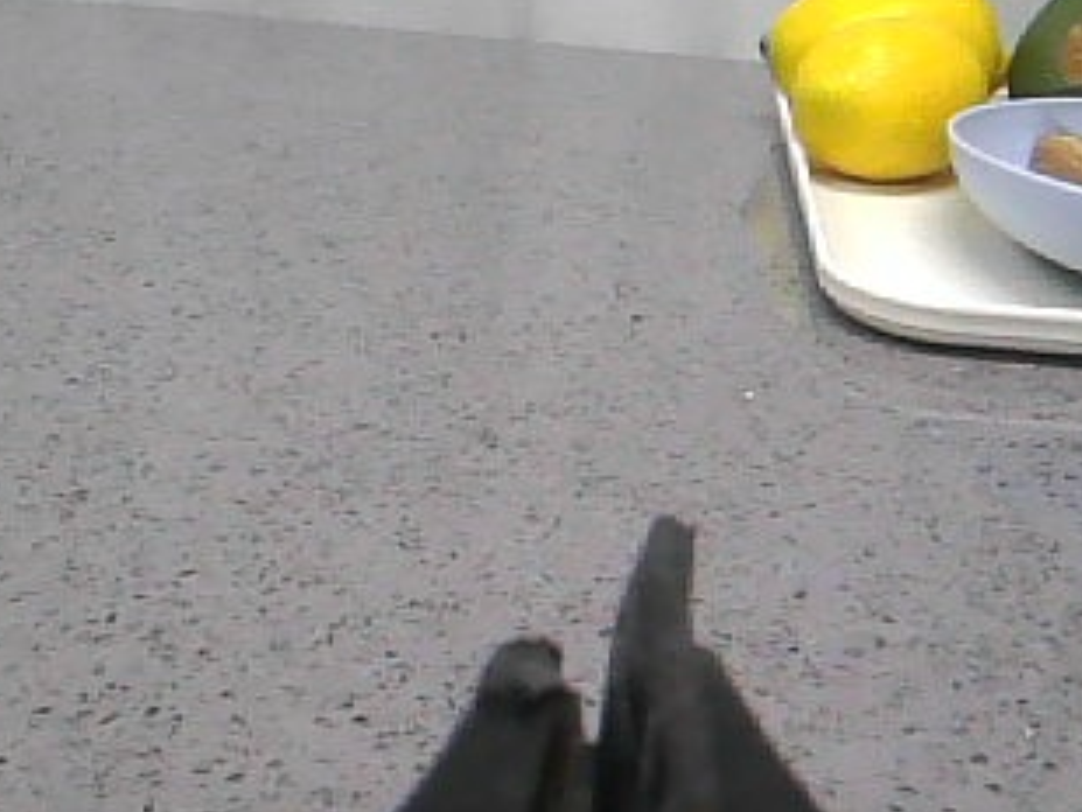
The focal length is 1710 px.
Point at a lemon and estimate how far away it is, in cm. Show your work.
Pixel: (880, 85)
Edge pixels: (793, 99), (982, 99)
Size in pixels = 982 - 793 = 189 px
Actual size ≈ 6.5 cm
Depth = focal length * actual size / size in pixels = 1710 * 6.5 / 189 = 58.8 cm
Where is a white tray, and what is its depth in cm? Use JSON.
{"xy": [912, 260], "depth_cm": 52.1}
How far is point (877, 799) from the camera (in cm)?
26.7
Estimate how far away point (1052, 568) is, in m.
0.342
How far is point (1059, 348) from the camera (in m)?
0.452
